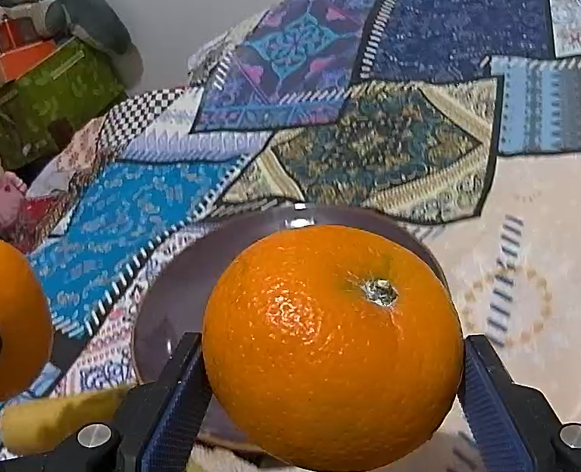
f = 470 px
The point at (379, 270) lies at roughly 10 cm from the camera.
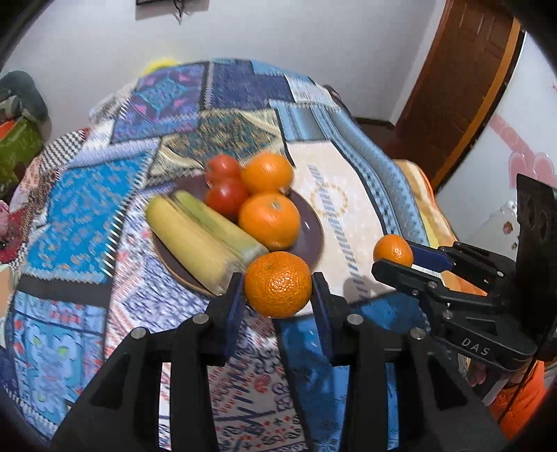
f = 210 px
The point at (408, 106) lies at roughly 162 cm from the camera.
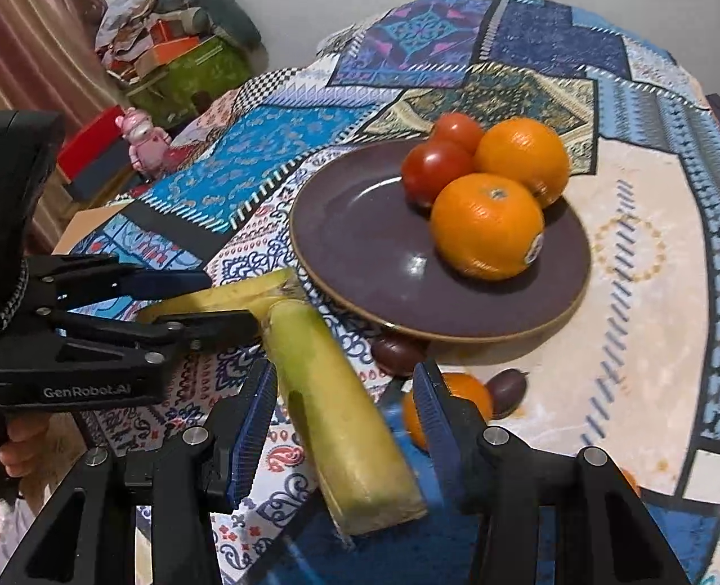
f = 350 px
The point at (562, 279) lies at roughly 18 cm from the camera.
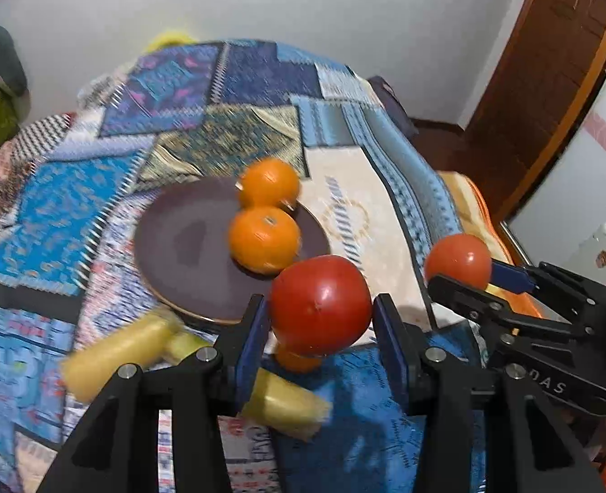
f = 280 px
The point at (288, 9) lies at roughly 96 cm from the camera.
